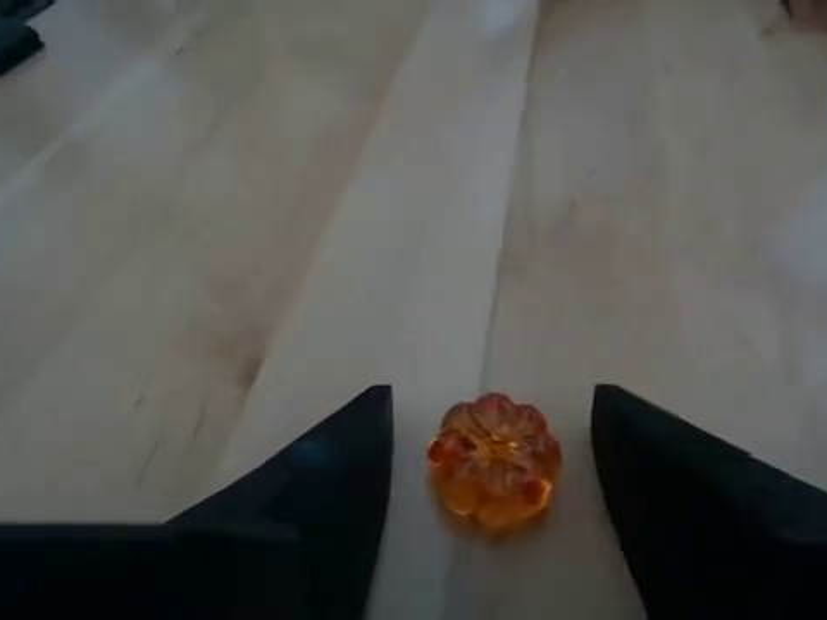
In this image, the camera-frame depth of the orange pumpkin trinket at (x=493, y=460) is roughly 9 cm.
